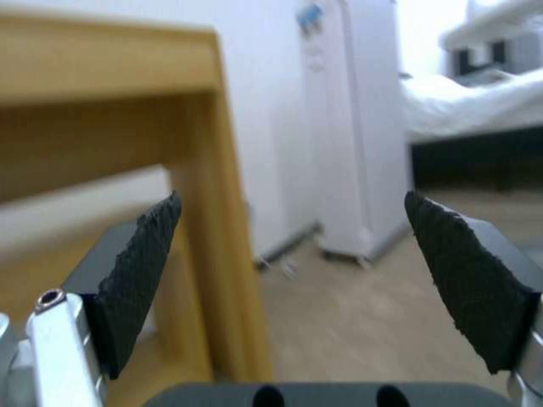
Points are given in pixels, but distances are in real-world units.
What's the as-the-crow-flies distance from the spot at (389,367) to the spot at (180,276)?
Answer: The distance is about 0.65 m.
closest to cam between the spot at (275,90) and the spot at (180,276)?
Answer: Pretty sure it's the spot at (180,276).
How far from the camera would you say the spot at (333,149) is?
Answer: 1.32 m or so.
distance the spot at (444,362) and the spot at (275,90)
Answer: About 1.38 m.
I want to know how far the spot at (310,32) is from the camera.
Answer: About 1.27 m from the camera.
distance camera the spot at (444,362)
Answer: I'd say 0.78 m.
